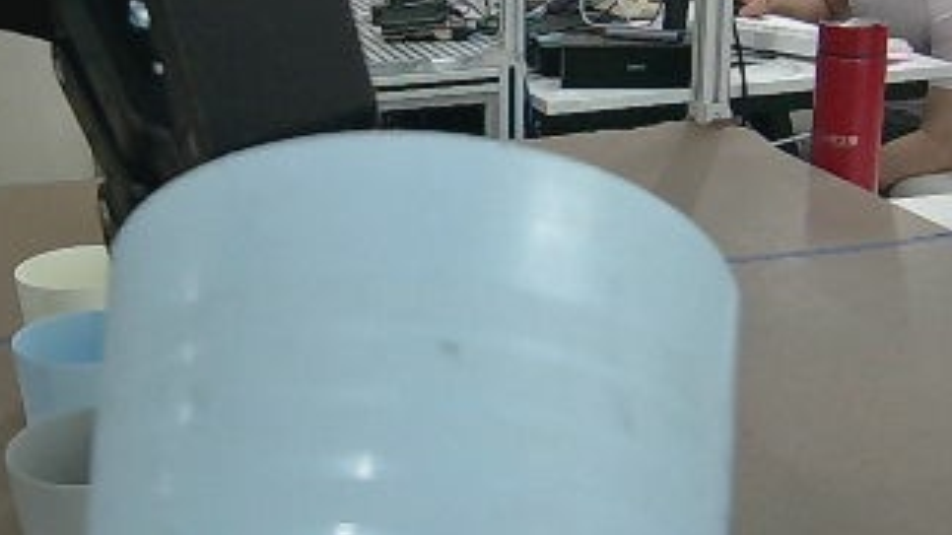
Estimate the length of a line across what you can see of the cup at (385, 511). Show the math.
Actual size ≈ 7.3 cm
Edge pixels: (96, 495), (725, 530)
Size in pixels = √((725 - 96)² + (530 - 495)²) = 630 px
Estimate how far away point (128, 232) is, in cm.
17.2
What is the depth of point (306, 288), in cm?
14.9
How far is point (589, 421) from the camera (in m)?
0.147
